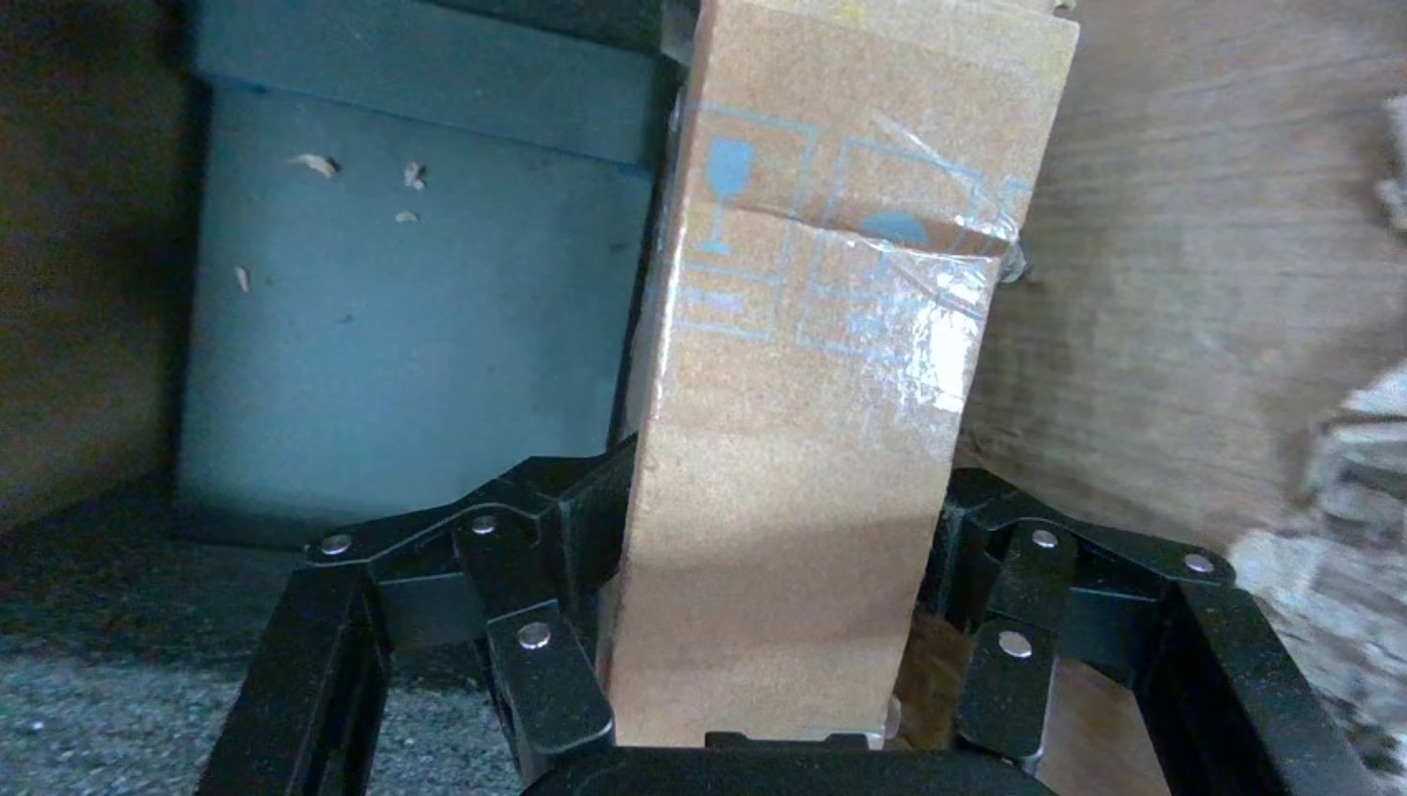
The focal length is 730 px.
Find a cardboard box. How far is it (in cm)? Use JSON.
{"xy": [871, 106], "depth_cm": 10.7}
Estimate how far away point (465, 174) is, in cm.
28.0
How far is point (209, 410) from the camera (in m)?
0.286
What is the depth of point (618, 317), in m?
0.302
